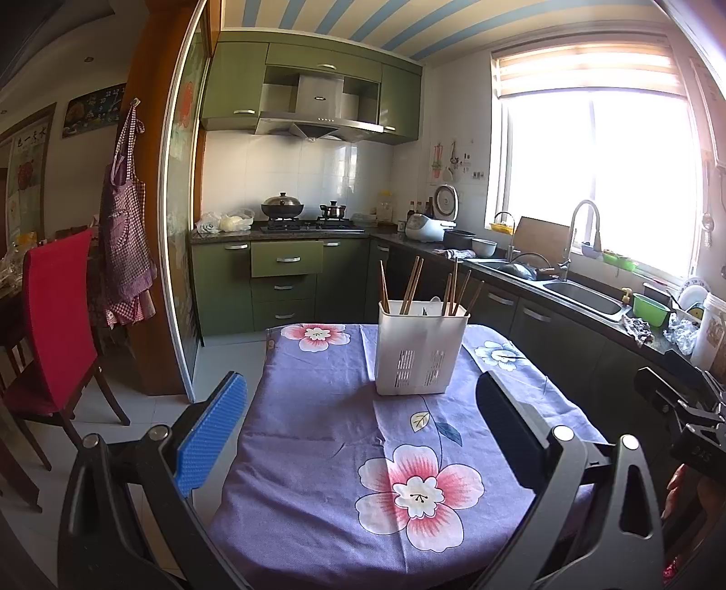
how much farther is the point at (315,301) compared to the point at (565,142)
In cm, please. A rough figure will do. Don't use digits. -> Eighty-nine centimetres.
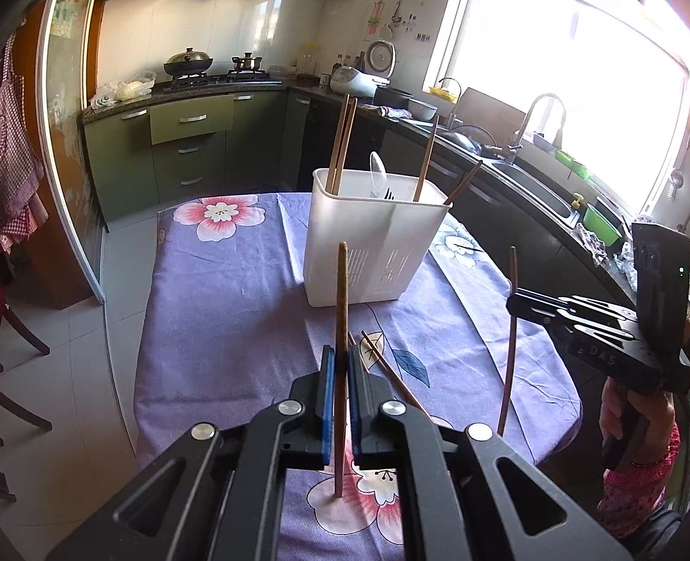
how much farther is the point at (288,85) compared to the point at (351,462)
In cm, please. A rough figure will do. Don't use digits. -> One hundred eighteen centimetres.
